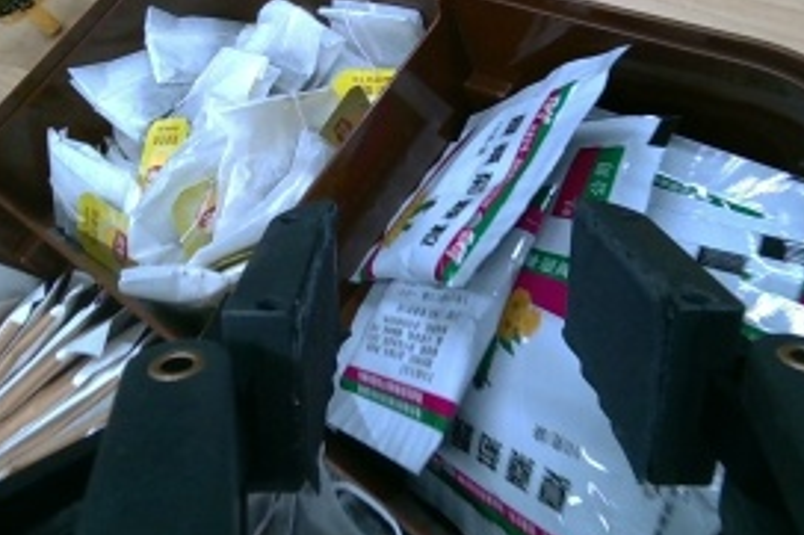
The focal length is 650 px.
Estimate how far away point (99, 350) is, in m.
0.18
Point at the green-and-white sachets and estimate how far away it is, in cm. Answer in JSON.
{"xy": [486, 205], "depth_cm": 15.8}
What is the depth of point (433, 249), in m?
0.16
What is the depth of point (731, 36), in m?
0.14
